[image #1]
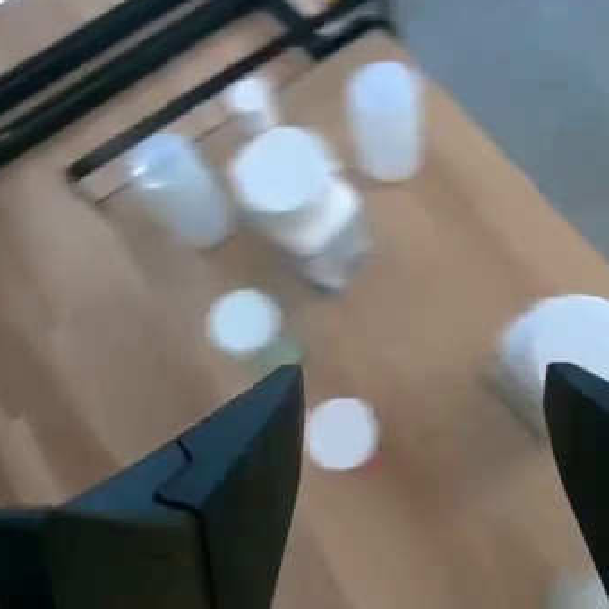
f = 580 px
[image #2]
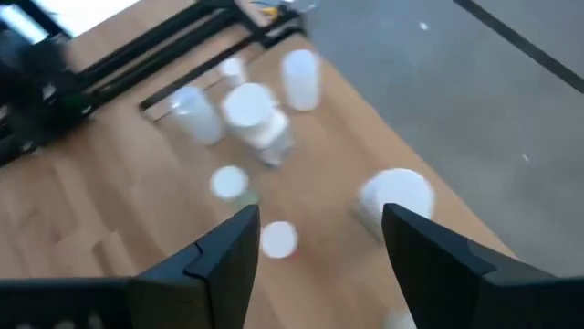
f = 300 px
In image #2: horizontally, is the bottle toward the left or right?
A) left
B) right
A)
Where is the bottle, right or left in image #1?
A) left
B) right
A)
